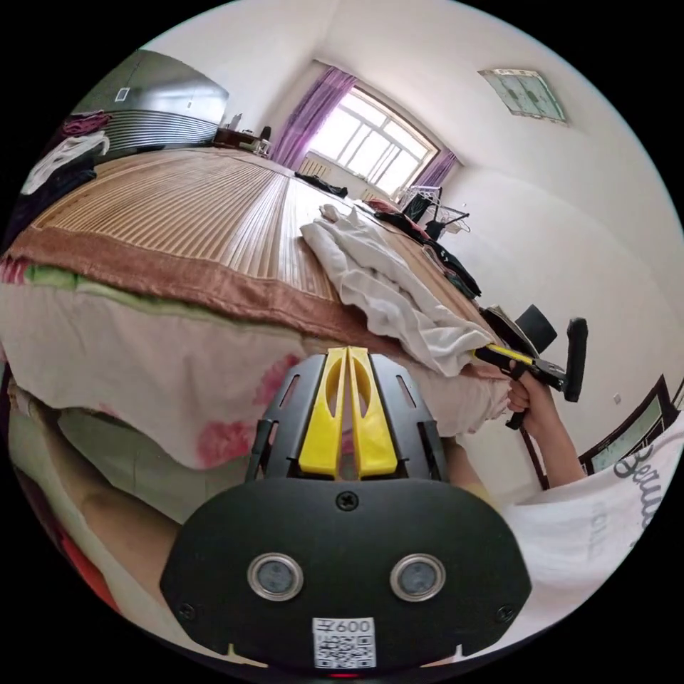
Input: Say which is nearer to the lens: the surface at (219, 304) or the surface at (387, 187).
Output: the surface at (219, 304)
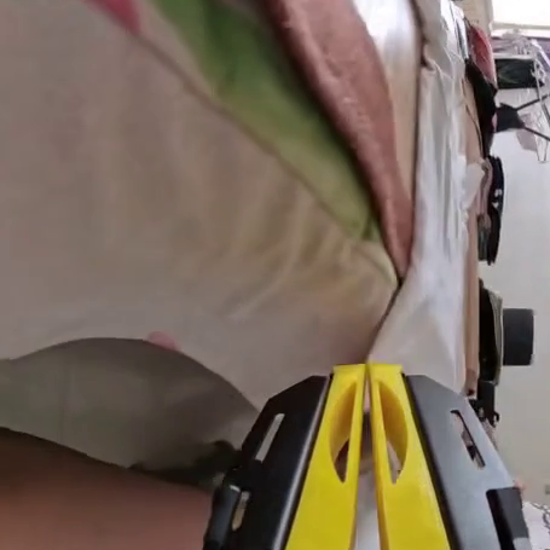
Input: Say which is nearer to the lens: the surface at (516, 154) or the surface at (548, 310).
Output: the surface at (548, 310)
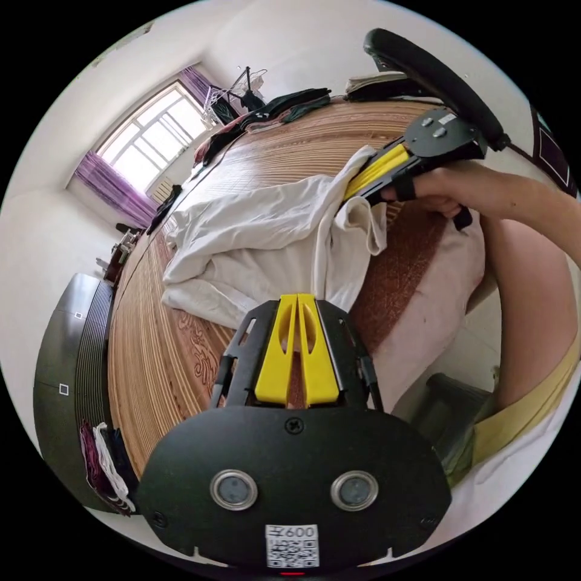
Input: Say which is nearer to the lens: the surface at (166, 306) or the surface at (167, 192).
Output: the surface at (166, 306)
